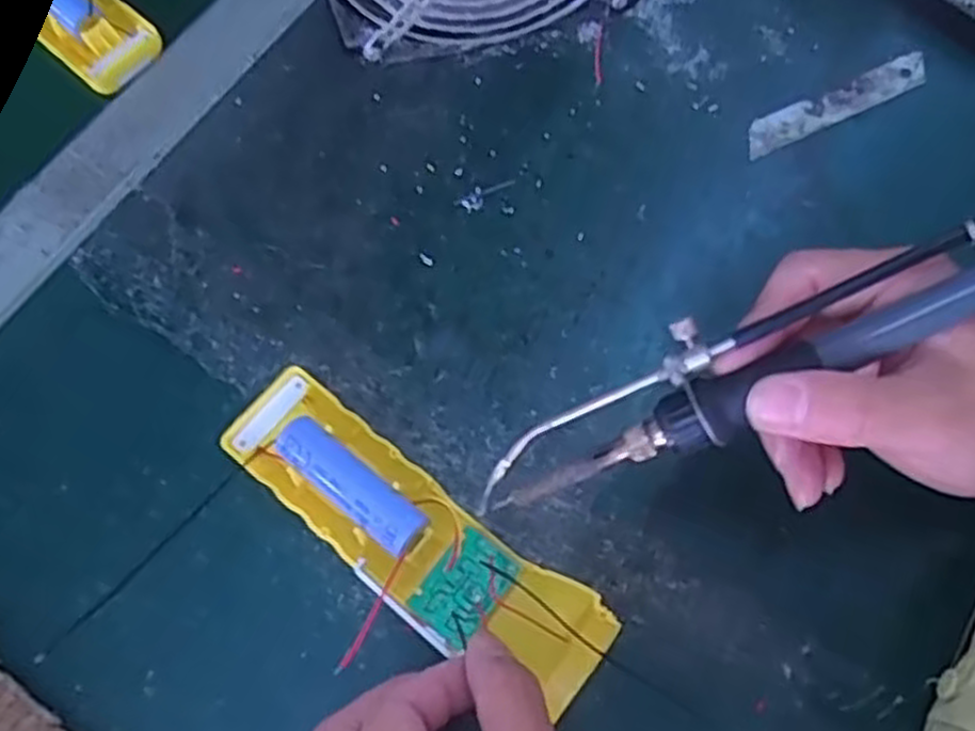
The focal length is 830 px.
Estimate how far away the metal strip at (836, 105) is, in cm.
39.4
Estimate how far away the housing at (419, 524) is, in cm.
30.4
